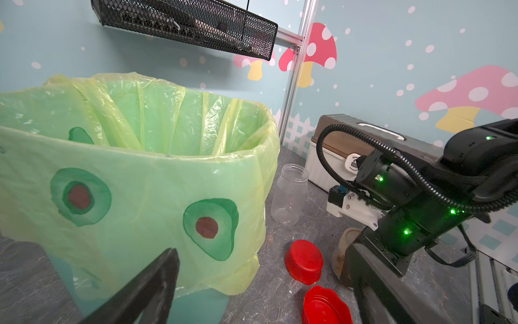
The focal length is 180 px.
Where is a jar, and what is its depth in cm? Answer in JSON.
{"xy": [290, 193], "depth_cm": 39.8}
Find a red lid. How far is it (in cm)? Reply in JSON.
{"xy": [303, 259], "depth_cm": 33.5}
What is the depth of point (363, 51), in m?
0.626
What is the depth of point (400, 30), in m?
0.546
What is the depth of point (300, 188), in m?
0.390
